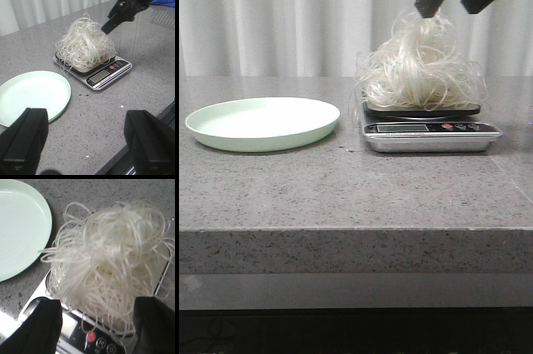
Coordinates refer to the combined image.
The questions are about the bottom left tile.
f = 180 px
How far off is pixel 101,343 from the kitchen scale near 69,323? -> Around 1.9 inches
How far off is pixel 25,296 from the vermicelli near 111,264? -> Around 6.0 inches
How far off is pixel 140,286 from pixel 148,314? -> Around 4.4 inches
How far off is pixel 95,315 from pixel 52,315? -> Around 5.4 inches
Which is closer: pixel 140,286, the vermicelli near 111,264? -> The vermicelli near 111,264
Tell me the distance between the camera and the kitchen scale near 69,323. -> Around 9.3 inches
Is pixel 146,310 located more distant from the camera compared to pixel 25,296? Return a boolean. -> False
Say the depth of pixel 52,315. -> Around 3.6 inches
